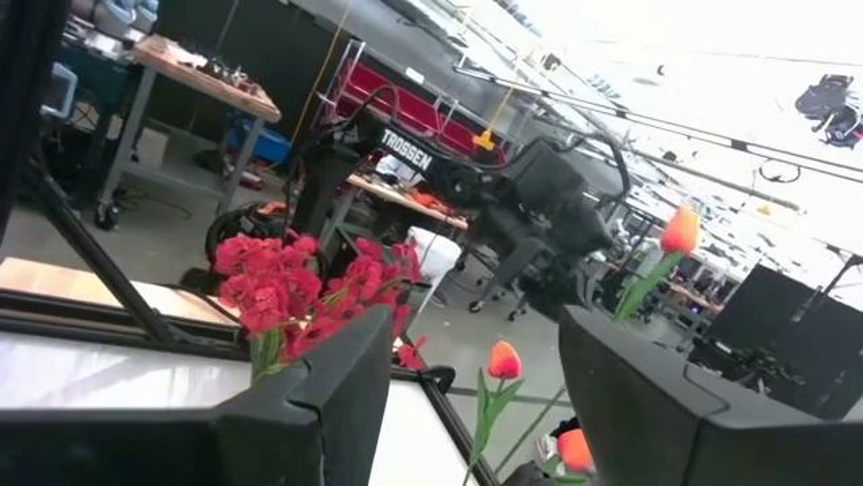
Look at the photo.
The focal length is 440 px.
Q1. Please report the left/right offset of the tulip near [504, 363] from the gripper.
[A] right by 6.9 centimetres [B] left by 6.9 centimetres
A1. A

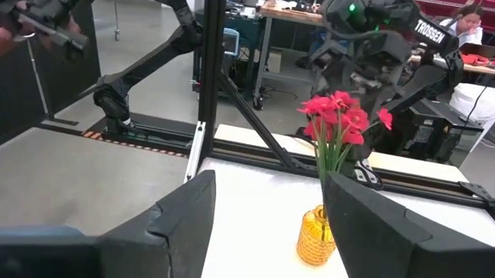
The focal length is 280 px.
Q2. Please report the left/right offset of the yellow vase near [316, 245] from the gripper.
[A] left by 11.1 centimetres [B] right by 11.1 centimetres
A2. B

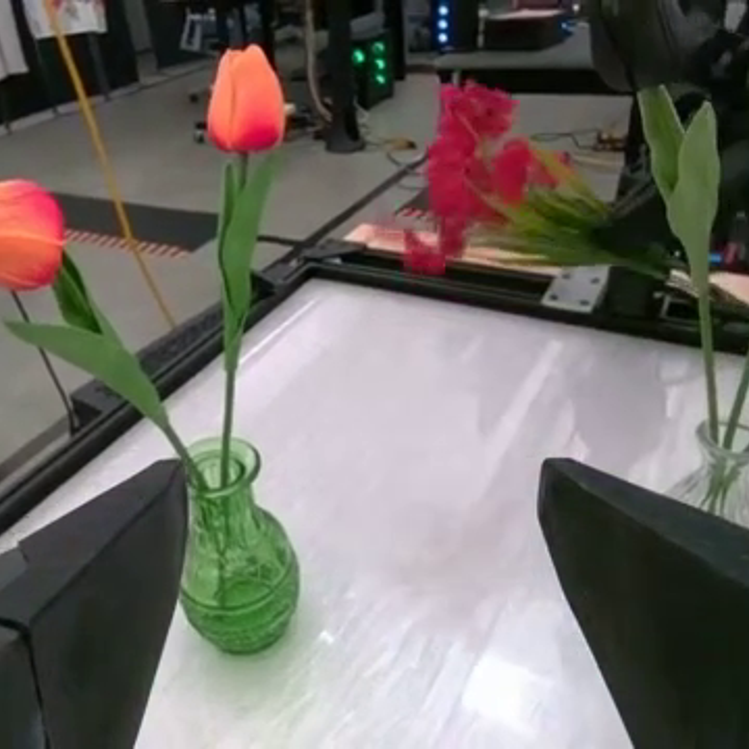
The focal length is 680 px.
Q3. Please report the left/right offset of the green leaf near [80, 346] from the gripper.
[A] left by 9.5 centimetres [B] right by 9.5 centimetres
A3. A

